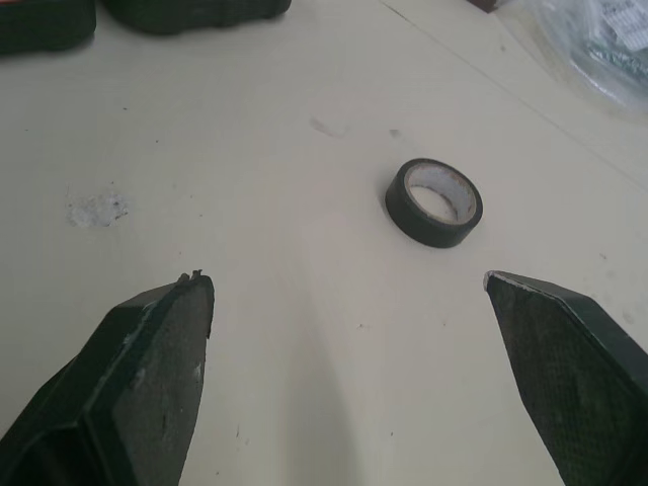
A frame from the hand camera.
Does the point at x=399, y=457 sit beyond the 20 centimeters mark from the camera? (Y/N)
N
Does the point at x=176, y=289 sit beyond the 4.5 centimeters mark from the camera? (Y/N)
Y
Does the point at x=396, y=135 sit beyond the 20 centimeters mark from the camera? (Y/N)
Y
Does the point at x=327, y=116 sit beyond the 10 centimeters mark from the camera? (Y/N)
Y
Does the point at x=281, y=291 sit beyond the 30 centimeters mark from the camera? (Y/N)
N
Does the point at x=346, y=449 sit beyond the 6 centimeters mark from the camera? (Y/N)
Y
